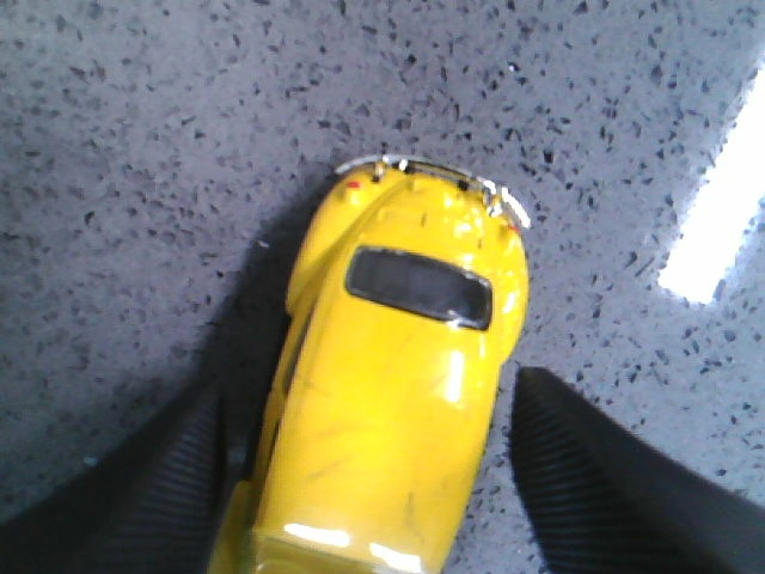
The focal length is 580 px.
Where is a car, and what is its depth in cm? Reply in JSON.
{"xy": [408, 292], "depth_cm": 10.0}
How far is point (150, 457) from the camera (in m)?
0.085
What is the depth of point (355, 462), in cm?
9.6
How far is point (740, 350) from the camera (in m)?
0.137
